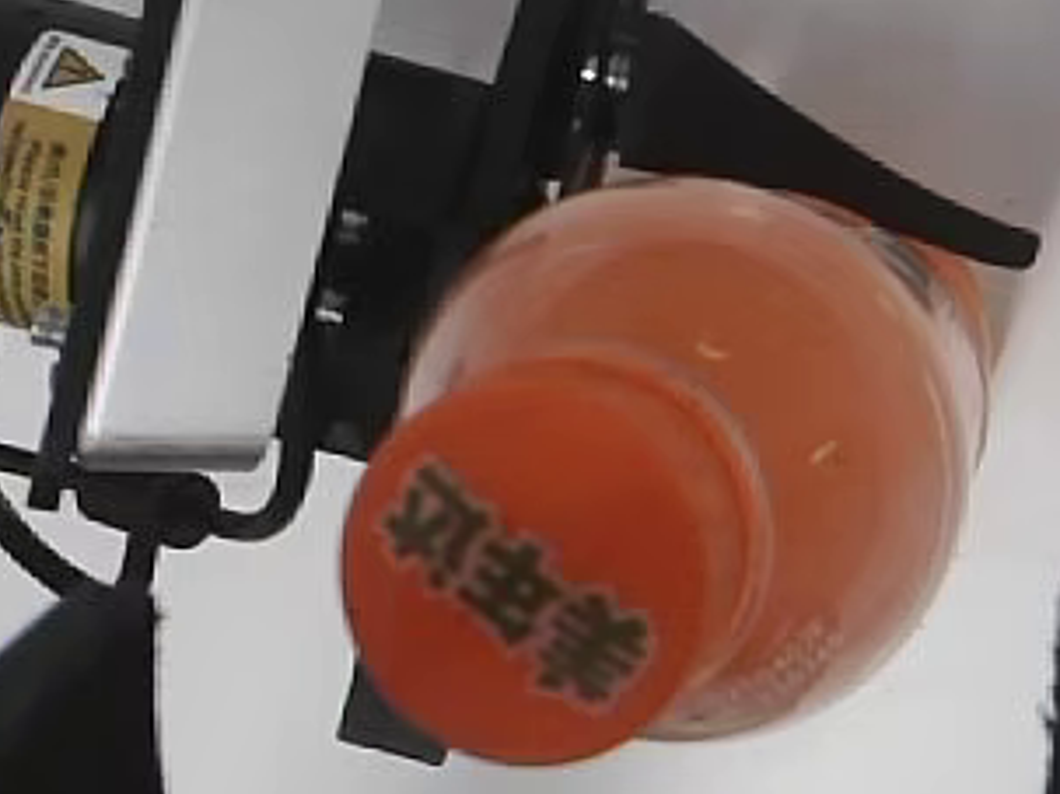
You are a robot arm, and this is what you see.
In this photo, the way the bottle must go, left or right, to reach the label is left.
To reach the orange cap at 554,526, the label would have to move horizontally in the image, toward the right.
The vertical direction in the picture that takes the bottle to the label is up.
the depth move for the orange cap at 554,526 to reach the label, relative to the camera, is farther
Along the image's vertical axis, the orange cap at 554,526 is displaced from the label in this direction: down.
